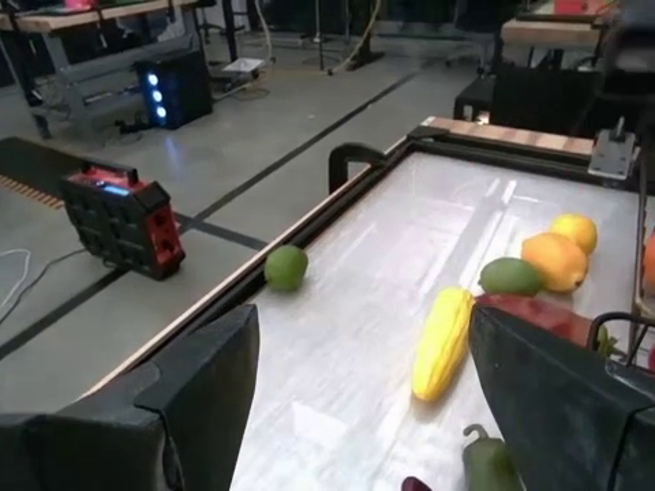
Relative to the yellow fruit seen at (554, 254), the gripper is on the left.
Horizontal move in the image needed to bring the yellow corn cob to the yellow fruit seen at (554, 254): right.
Toward the yellow fruit seen at (554, 254), the yellow corn cob must move in the image in this vertical direction: up.
